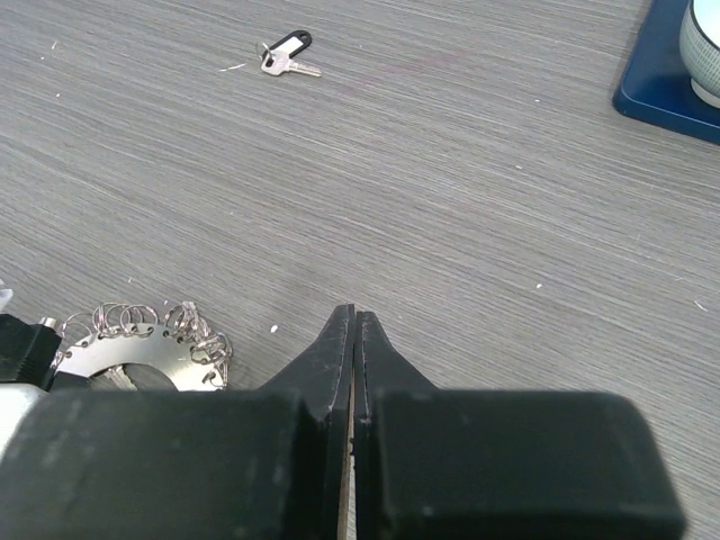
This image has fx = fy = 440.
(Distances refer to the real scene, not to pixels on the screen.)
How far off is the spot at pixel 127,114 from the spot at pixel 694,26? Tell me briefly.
Roughly 0.424 m.
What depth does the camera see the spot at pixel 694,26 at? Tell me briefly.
0.283 m, roughly.
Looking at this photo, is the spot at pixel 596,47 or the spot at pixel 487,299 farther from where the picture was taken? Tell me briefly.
It would be the spot at pixel 596,47.
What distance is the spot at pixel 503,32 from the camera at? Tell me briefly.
I'd say 0.367 m.
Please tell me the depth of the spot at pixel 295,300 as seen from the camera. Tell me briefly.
About 0.292 m from the camera.
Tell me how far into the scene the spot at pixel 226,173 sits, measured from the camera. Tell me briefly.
About 0.337 m from the camera.
